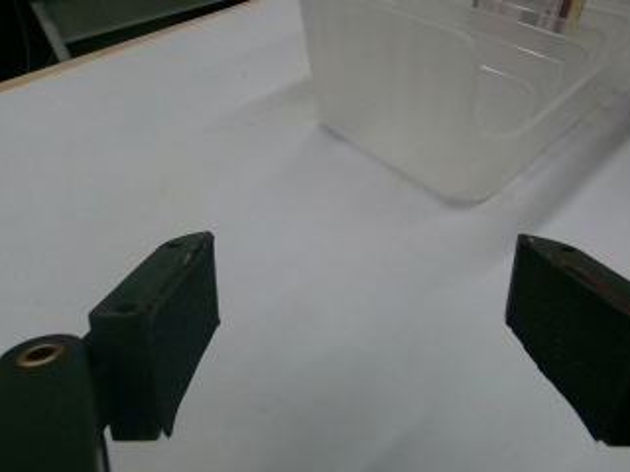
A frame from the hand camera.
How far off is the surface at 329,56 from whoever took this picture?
233 millimetres.

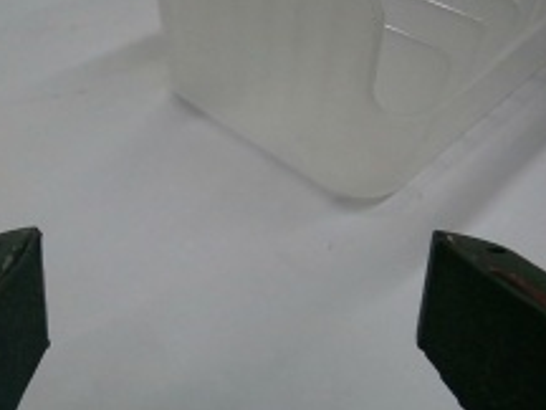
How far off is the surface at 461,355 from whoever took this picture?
94 millimetres.

